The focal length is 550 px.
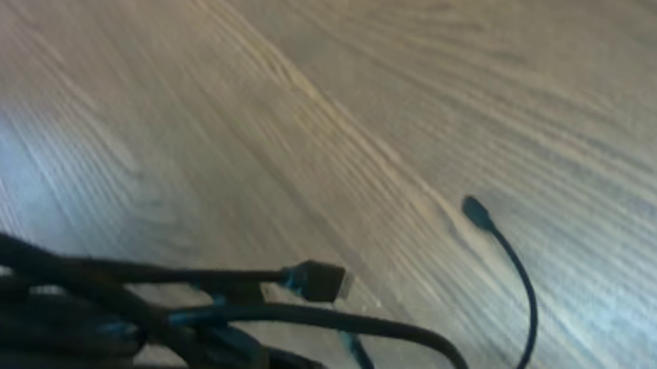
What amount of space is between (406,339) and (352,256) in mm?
72

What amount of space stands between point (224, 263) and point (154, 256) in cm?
7.0

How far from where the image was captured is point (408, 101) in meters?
0.422

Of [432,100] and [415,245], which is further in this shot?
[432,100]

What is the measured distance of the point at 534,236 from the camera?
0.348 meters

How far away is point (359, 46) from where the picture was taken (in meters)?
0.461

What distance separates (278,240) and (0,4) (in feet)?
1.697

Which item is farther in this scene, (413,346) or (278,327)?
(278,327)

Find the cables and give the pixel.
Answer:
[117,364]

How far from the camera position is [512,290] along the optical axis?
13.52 inches

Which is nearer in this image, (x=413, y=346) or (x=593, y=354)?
(x=593, y=354)

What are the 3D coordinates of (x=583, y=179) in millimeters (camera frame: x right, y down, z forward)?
(170, -3, 347)

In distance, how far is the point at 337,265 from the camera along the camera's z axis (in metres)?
0.401

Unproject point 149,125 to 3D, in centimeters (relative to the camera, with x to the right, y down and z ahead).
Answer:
(-16.3, -5.5, 53.0)

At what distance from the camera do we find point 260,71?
49.7 centimetres

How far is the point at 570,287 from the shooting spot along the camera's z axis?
1.079 feet

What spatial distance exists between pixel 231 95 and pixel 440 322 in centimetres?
27.4

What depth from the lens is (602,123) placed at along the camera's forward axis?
353 mm
